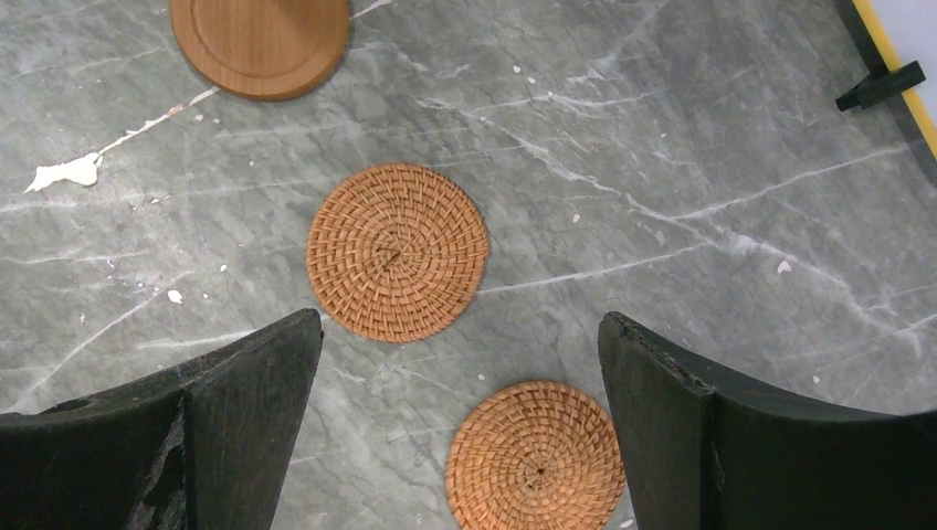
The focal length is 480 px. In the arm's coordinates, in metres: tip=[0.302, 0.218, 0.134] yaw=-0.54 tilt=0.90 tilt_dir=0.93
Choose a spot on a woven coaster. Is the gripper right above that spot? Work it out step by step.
Woven coaster: at (398, 234)
Going straight down, the gripper lands at: (440, 301)
Offset right in the picture ≈ -0.023 m
Offset up in the picture ≈ 0.037 m
Picture right, in the arm's axes = (cos(yaw), sin(yaw)) = (cos(-0.54), sin(-0.54)) = (0.858, -0.514)
Picture up, in the arm's axes = (-sin(yaw), cos(yaw)) = (0.514, 0.858)
Move = offset right × picture right + offset up × picture up = -0.023 × (0.858, -0.514) + 0.037 × (0.514, 0.858) = (-0.001, 0.044) m
Goal = tip + move = (0.302, 0.218) + (-0.001, 0.044) = (0.301, 0.262) m
Distance to move = √((-0.001)² + 0.044²) = 0.044 m
Lined up (within 0.02 m)? 0.044 ≥ 0.02, so no
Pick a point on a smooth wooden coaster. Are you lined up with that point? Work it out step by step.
Smooth wooden coaster: at (262, 44)
Going straight down, the gripper lands at: (440, 301)
Offset right in the picture ≈ -0.096 m
Offset up in the picture ≈ 0.137 m
Picture right, in the arm's axes = (cos(yaw), sin(yaw)) = (cos(-0.54), sin(-0.54)) = (0.858, -0.514)
Picture up, in the arm's axes = (-sin(yaw), cos(yaw)) = (0.514, 0.858)
Move = offset right × picture right + offset up × picture up = -0.096 × (0.858, -0.514) + 0.137 × (0.514, 0.858) = (-0.012, 0.167) m
Goal = tip + move = (0.302, 0.218) + (-0.012, 0.167) = (0.290, 0.385) m
Distance to move = √((-0.012)² + 0.167²) = 0.167 m
Lined up (within 0.02 m)? 0.167 ≥ 0.02, so no
